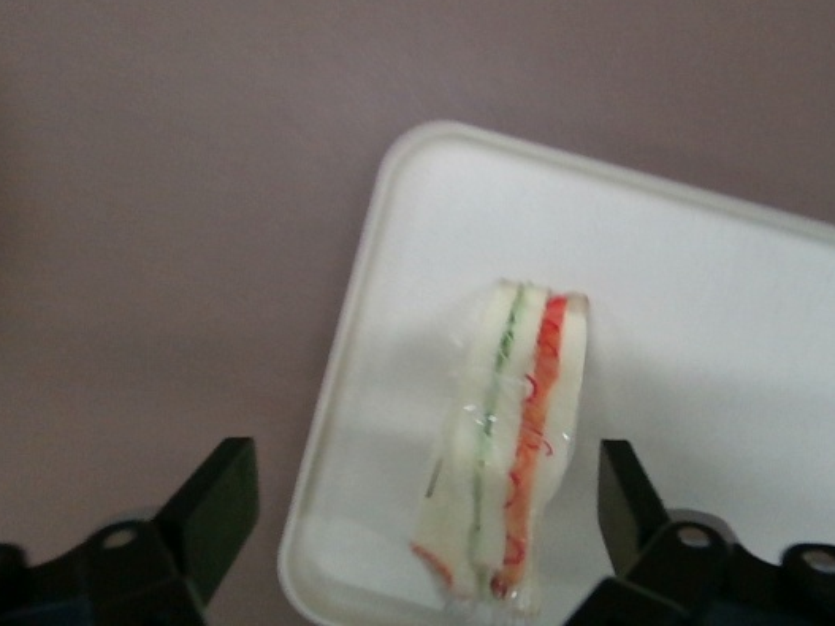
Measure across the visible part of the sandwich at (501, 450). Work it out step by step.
Actual size: about 5.7 cm
Opposite edges: (440, 435), (566, 467)
Size in pixels = sqrt((566 - 440)^2 + (467 - 435)^2) = 130 px
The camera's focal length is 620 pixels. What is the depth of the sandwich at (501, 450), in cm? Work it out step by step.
Depth = focal length * actual size / size in pixels = 620 * 5.7 / 130 = 27.2 cm
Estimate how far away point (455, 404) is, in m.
0.284
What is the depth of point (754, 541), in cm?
31.8
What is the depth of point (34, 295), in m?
0.331
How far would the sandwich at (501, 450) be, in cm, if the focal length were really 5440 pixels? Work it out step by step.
Depth = focal length * actual size / size in pixels = 5440 * 5.7 / 130 = 238.5 cm
